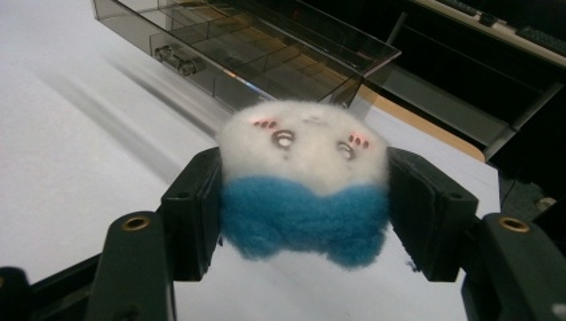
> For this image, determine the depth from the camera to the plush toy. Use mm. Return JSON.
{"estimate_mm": 74}
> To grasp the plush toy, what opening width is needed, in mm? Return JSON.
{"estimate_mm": 48}
